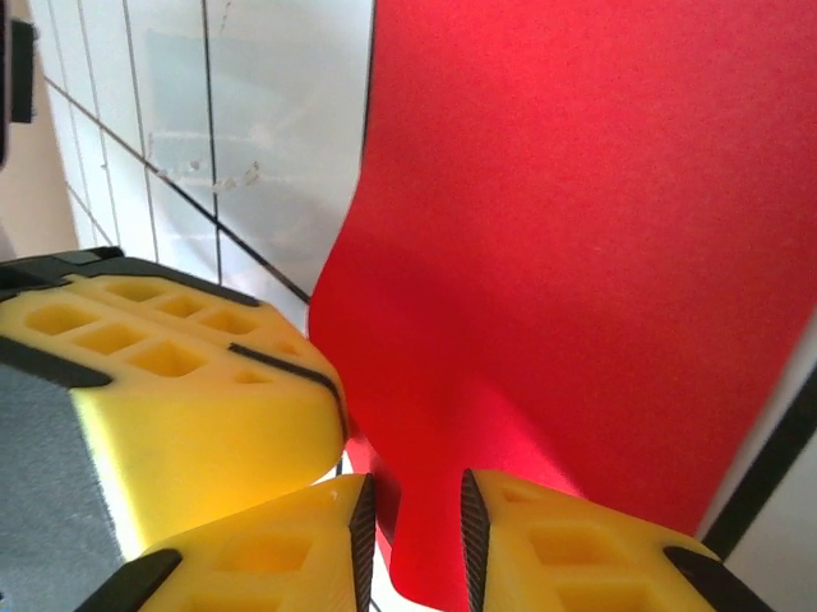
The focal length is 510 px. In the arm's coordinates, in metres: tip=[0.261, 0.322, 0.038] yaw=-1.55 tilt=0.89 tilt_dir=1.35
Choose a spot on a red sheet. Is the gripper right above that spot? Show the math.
Red sheet: pixel (566, 296)
Where the gripper would land: (509, 448)
Error right in the picture ≈ 0.012 m
Error up in the picture ≈ 0.036 m
Picture right, in the arm's axes = (cos(yaw), sin(yaw)) = (cos(-1.55), sin(-1.55)) = (0.021, -1.000)
Picture up, in the arm's axes = (-sin(yaw), cos(yaw)) = (1.000, 0.021)
Move = error right * picture right + error up * picture up = 0.012 * (0.021, -1.000) + 0.036 * (1.000, 0.021) = (0.036, -0.011) m
Target = tip + move = (0.261, 0.322) + (0.036, -0.011) = (0.297, 0.311) m
Distance to move = sqrt(0.036^2 + (-0.011)^2) = 0.038 m
Lined up (within 0.02 m)? 0.038 >= 0.02, so no
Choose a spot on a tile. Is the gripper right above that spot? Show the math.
Tile: pixel (287, 111)
Where the gripper would land: (509, 448)
Error right in the picture ≈ -0.082 m
Error up in the picture ≈ 0.076 m
Picture right, in the arm's axes = (cos(yaw), sin(yaw)) = (cos(-1.55), sin(-1.55)) = (0.021, -1.000)
Picture up, in the arm's axes = (-sin(yaw), cos(yaw)) = (1.000, 0.021)
Move = error right * picture right + error up * picture up = -0.082 * (0.021, -1.000) + 0.076 * (1.000, 0.021) = (0.074, 0.084) m
Target = tip + move = (0.261, 0.322) + (0.074, 0.084) = (0.335, 0.406) m
Distance to move = sqrt(0.074^2 + 0.084^2) = 0.112 m
Lined up (within 0.02 m)? 0.112 >= 0.02, so no
